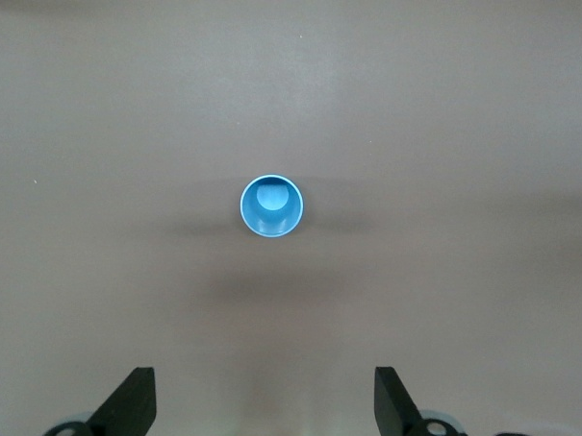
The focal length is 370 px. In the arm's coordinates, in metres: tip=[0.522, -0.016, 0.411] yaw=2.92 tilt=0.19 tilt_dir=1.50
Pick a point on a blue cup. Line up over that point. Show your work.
Blue cup: pixel (272, 202)
Where the gripper would land: (274, 200)
Gap right in the picture ≈ -0.002 m
Gap up in the picture ≈ -0.003 m
Picture right, in the arm's axes = (cos(yaw), sin(yaw)) = (cos(2.92), sin(2.92)) = (-0.976, 0.220)
Picture up, in the arm's axes = (-sin(yaw), cos(yaw)) = (-0.220, -0.976)
Move = gap right × picture right + gap up × picture up = -0.002 × (-0.976, 0.220) + (-0.003) × (-0.220, -0.976) = (0.003, 0.002) m
New position = tip + move = (0.522, -0.016) + (0.003, 0.002) = (0.525, -0.014) m
Distance to move = √(0.003² + 0.002²) = 0.004 m
Lined up before the move (within 0.02 m)? 0.004 < 0.02, so yes
